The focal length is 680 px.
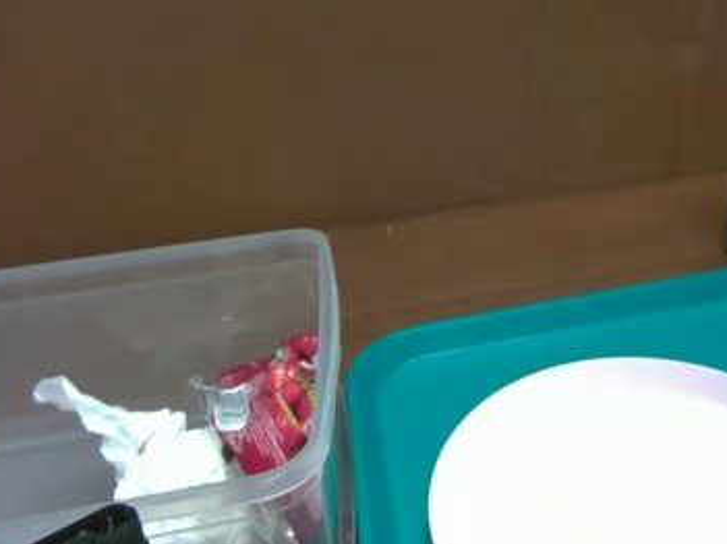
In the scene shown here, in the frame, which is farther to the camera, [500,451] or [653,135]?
[653,135]

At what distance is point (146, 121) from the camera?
586mm

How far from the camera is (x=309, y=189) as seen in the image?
613 mm

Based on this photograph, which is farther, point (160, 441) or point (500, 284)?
point (500, 284)

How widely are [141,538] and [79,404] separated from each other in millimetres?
239

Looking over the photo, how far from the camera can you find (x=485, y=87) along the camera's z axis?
0.572 meters

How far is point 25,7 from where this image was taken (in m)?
0.547

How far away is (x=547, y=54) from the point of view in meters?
0.561

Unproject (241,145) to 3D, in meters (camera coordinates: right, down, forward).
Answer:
(-0.099, -0.105, 0.596)

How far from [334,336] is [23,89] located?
433mm

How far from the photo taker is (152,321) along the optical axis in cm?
36.4

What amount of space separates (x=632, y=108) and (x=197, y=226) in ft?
1.321

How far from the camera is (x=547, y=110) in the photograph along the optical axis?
0.582m

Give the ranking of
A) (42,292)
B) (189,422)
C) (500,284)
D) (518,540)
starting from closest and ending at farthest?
(518,540)
(42,292)
(189,422)
(500,284)

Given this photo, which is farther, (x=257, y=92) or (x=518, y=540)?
(x=257, y=92)

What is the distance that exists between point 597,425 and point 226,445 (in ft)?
0.576

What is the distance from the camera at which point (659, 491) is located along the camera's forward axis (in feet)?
0.915

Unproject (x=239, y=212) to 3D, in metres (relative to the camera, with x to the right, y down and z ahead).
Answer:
(-0.106, -0.052, 0.622)

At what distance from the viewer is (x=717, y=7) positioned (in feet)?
1.791

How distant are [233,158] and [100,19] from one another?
136 millimetres

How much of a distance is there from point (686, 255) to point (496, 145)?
0.647 ft

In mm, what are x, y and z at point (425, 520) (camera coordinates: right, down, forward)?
(28, 112, 298)

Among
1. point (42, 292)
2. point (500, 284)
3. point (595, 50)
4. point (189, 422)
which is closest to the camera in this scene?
point (42, 292)
